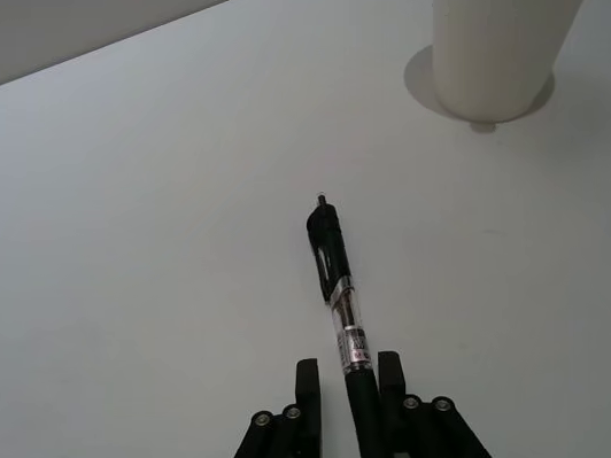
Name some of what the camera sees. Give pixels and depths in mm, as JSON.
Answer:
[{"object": "pen holder", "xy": [509, 33], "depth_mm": 207}]

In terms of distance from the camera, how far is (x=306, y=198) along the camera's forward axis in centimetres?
23.7

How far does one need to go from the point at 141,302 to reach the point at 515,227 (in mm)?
180

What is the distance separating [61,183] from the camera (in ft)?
0.82

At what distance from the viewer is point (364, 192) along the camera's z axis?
0.24 meters

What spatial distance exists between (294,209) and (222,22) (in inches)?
7.18

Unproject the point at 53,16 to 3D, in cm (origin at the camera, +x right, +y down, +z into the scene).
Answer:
(-19.2, -16.2, 34.9)

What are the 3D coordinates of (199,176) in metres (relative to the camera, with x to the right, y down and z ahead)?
(-0.058, -0.029, 0.250)

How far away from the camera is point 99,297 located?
212mm

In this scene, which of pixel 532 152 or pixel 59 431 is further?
pixel 532 152

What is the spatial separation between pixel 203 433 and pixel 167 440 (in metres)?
0.01

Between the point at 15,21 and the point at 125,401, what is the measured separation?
12.07 inches

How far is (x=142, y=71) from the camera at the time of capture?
30.1 cm

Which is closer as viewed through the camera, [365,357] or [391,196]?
[365,357]

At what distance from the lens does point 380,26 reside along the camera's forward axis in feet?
1.04

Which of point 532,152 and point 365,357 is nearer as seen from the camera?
point 365,357

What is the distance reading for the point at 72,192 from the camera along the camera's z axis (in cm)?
24.6

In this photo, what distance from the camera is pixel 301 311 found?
0.20 meters
